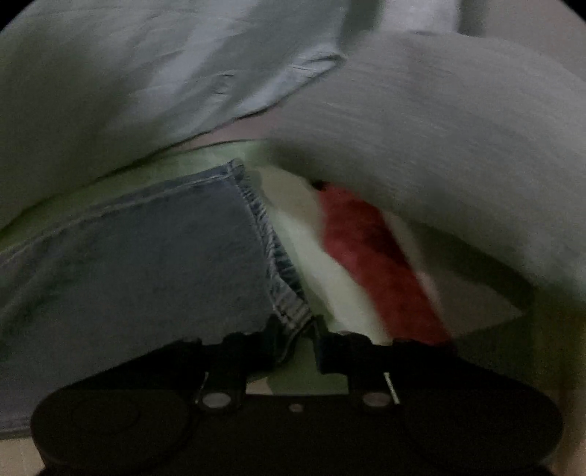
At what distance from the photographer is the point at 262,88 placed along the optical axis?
300mm

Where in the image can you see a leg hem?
(264,234)

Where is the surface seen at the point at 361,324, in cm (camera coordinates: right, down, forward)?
(4.1, 4.6, 17.1)

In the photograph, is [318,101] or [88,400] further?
[318,101]

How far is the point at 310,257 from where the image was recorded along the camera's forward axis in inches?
8.19

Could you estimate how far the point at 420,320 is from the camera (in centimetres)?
15.5

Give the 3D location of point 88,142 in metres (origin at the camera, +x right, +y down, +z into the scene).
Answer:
(-0.239, -0.126, 0.221)

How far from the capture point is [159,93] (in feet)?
0.753

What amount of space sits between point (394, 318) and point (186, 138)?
0.314m

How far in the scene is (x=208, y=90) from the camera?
26.2 centimetres

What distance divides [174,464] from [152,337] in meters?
0.129

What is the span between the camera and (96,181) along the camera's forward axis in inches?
10.67

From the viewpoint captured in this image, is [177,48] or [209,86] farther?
[209,86]

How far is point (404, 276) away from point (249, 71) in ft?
0.926

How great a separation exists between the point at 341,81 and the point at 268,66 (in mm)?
263

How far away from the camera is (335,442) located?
4.2 cm

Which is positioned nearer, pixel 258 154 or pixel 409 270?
pixel 409 270

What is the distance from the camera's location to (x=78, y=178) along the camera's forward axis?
25.1 cm
